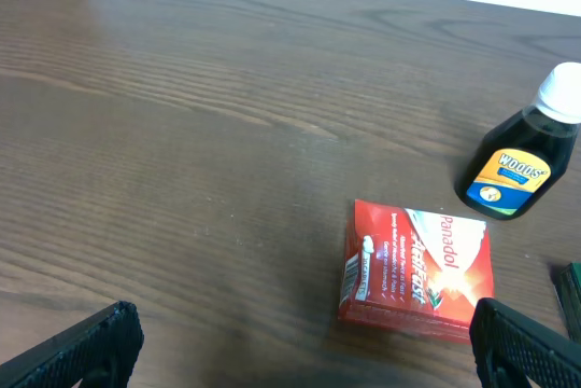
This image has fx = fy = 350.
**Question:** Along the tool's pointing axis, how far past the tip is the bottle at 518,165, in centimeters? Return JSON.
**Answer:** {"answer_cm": 13.7}

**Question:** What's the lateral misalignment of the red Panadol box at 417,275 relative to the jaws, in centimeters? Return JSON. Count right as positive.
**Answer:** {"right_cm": 6.8}

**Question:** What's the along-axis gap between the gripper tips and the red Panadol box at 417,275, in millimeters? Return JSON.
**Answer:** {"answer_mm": 84}

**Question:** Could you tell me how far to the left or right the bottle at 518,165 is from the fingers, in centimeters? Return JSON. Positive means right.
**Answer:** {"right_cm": 14.2}

